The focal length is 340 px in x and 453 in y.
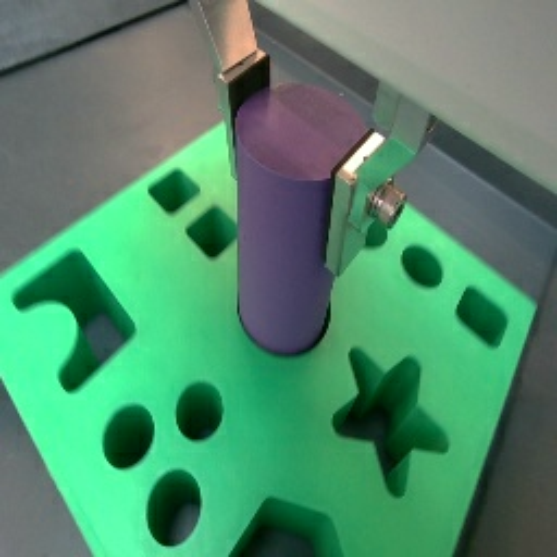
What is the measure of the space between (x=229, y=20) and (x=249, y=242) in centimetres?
6.4

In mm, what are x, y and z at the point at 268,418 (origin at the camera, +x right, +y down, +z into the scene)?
(-2, 48, 155)

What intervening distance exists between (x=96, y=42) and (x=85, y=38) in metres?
0.01

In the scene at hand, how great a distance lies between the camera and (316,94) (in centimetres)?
14.0

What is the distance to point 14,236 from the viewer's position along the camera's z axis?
257 mm

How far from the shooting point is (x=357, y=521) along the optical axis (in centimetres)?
13.7

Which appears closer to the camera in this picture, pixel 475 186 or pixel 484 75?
pixel 484 75

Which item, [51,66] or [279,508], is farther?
[51,66]

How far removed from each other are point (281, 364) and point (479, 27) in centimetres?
13.0

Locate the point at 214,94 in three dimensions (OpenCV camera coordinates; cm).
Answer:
(-6.4, -15.2, 37.3)

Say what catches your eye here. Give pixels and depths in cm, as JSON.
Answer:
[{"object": "star", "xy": [388, 416], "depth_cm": 21.1}]

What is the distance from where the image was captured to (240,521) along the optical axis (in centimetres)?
13.4

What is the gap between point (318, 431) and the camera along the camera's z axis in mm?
154

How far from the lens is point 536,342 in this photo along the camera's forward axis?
0.777 ft

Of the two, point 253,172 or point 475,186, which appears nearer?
point 253,172

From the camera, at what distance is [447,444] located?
0.517ft

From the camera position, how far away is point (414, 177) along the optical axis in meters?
0.33

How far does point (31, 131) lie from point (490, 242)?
16.83 inches
